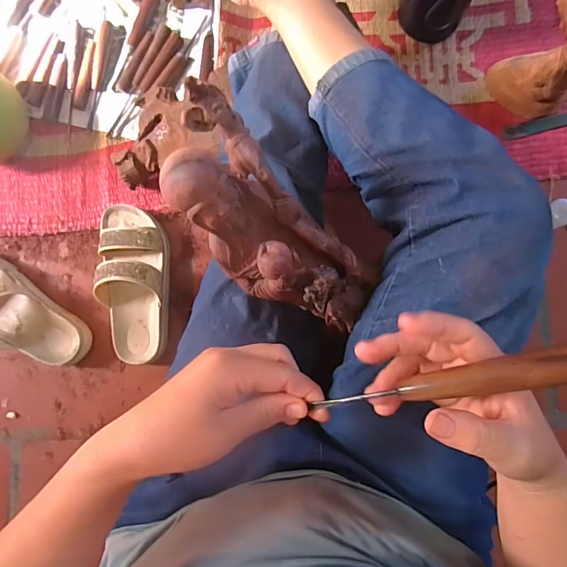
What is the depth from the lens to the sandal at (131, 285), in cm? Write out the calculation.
Edge pixels: (132, 205), (128, 365)
Actual size across the line of sight ≈ 22.5 cm
Size in the image = √((132 - 128)² + (365 - 205)²) = 160 px
Focal length ≈ 410 px
Depth = focal length · actual size / size in the image = 410 · 22.5 / 160 = 57.7 cm
